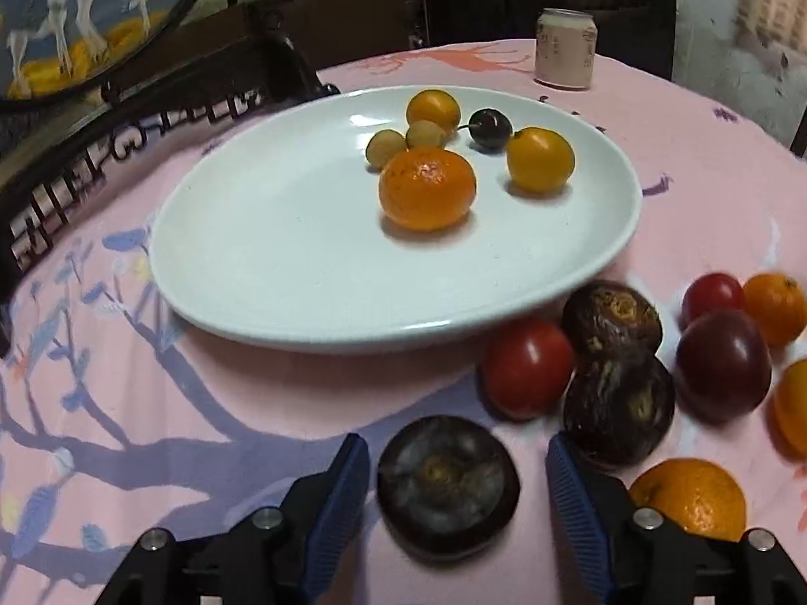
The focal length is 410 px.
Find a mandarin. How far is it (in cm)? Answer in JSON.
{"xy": [428, 188], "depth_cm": 16.7}
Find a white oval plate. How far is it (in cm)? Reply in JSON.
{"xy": [273, 236], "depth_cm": 19.4}
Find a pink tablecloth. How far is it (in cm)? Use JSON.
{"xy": [709, 183], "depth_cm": 24.1}
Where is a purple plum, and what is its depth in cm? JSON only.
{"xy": [723, 364], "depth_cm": 11.4}
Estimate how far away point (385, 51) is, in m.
0.892
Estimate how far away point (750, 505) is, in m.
0.108
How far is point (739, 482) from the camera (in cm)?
11.5
